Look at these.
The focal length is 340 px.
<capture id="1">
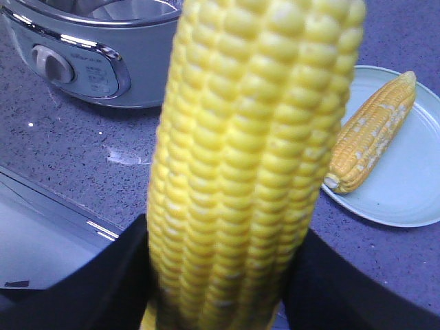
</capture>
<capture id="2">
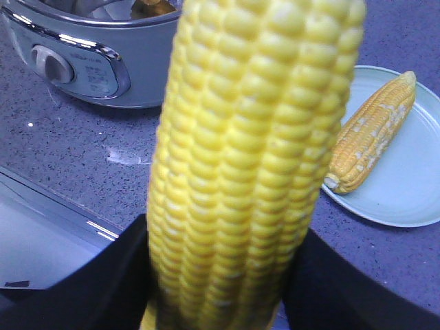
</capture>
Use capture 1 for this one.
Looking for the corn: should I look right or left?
right

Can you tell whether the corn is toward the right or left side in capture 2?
right

